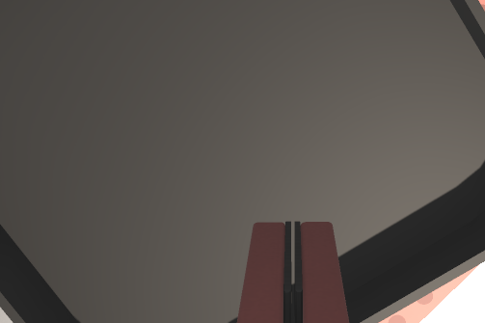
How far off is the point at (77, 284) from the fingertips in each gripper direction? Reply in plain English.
Head 9.6 cm left, 7.3 cm down and 12.9 cm forward.

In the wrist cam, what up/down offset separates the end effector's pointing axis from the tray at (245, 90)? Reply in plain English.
1.5 cm up in the tool frame.

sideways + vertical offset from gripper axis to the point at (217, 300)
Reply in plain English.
3.4 cm left and 8.1 cm down should do it.

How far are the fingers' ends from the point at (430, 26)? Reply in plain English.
About 14.1 cm.

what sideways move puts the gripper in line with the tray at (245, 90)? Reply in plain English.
Just about 2.0 cm left.

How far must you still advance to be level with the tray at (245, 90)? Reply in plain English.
12.5 cm or so.

